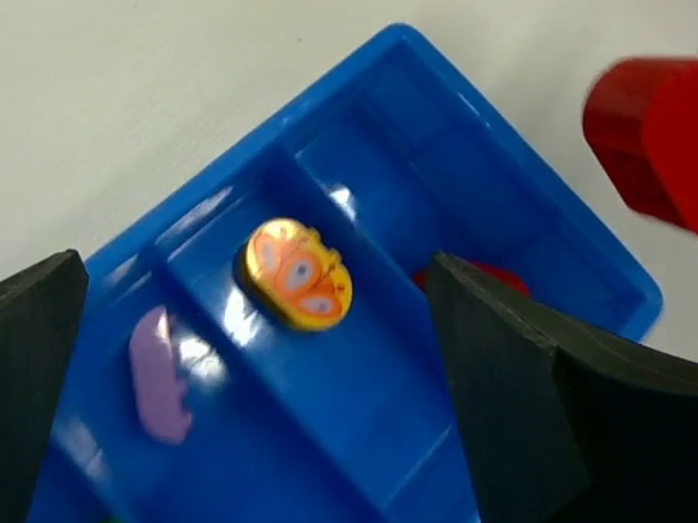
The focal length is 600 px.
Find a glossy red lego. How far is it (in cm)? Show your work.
Position in the image: (669, 123)
Opposite edges: (673, 58), (673, 224)
Span in pixels = 224 - 58 = 166 px
Actual span ~ 5.2 cm
Depth = focal length * actual span / span in pixels = 600 * 5.2 / 166 = 18.8 cm
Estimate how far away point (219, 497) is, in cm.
30.3
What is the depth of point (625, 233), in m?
0.399
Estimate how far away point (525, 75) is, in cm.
42.2
